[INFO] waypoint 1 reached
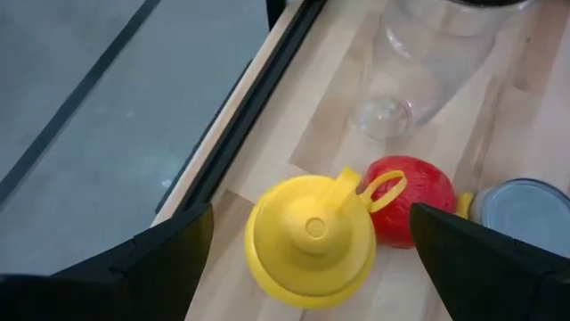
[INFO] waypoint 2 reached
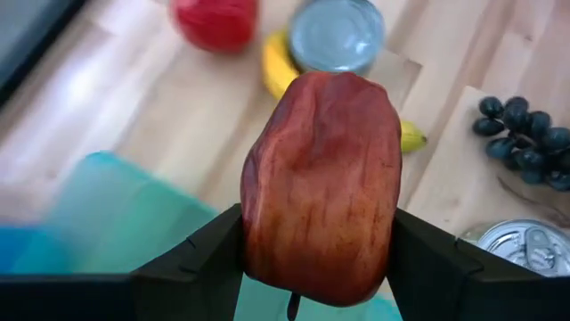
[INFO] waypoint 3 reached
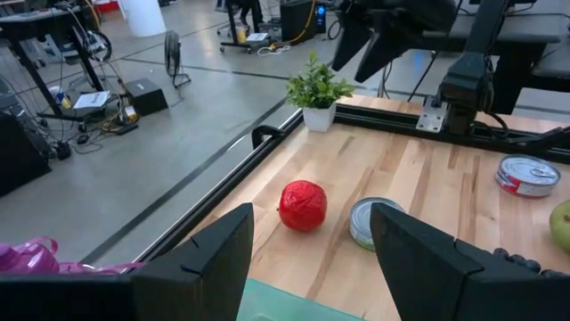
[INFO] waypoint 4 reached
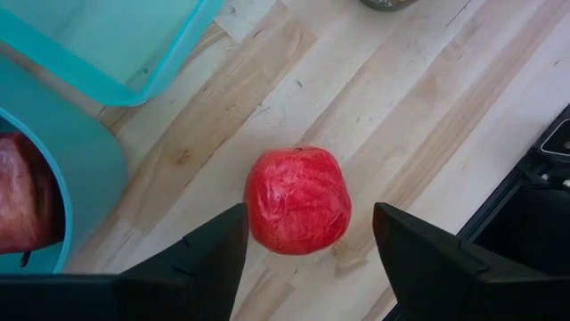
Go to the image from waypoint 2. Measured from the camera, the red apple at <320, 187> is 3.3 inches away.
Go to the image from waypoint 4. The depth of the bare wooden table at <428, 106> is 10.4 inches.
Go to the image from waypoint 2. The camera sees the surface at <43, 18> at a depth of 12.1 inches.
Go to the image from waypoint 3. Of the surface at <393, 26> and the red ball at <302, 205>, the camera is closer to the surface at <393, 26>.
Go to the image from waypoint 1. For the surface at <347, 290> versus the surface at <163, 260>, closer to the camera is the surface at <163, 260>.
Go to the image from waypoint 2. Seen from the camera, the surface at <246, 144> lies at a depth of 10.9 inches.
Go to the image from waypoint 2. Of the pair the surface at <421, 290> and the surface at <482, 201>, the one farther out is the surface at <482, 201>.
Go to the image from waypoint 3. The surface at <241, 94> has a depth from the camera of 126.4 inches.
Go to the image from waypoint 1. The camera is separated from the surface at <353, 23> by 14.0 inches.
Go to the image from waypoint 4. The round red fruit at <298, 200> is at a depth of 7.0 inches.
